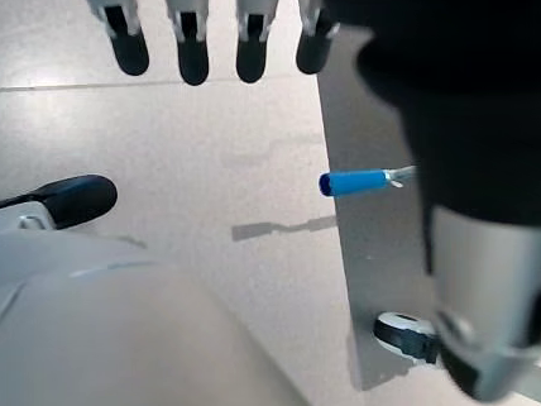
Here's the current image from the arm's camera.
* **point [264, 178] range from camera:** 76.6 cm.
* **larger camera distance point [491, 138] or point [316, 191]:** Point [316, 191].
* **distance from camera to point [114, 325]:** 11.5 cm.
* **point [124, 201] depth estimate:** 62.3 cm.
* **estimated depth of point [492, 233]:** 12.2 cm.
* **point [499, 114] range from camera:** 9.7 cm.
